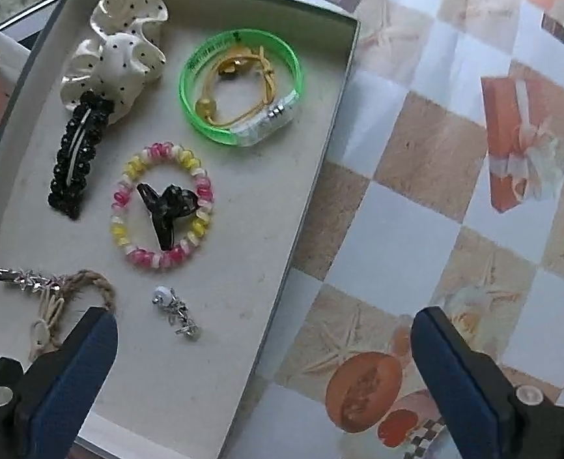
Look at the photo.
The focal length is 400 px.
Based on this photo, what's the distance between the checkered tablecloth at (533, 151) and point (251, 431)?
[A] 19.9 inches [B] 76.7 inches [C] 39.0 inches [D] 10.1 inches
D
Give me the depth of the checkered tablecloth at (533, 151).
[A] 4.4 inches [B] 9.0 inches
B
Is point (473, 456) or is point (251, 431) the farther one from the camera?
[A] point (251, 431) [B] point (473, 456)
A
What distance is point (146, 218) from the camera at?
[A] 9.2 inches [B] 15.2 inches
A
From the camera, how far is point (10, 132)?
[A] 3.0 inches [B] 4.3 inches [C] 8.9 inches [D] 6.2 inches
C
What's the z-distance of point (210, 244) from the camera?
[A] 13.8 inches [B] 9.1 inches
B
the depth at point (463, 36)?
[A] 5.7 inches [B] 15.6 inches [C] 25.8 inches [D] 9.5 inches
D
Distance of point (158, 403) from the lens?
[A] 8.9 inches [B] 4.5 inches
A
